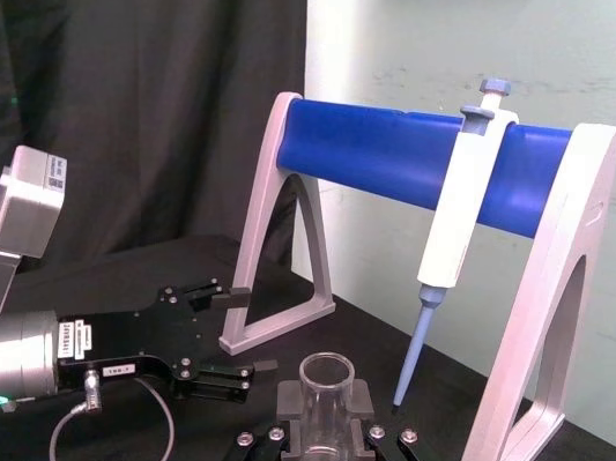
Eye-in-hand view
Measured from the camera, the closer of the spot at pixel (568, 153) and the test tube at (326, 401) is the test tube at (326, 401).
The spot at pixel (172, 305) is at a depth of 0.347 m.
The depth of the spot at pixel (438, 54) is 0.762 m.
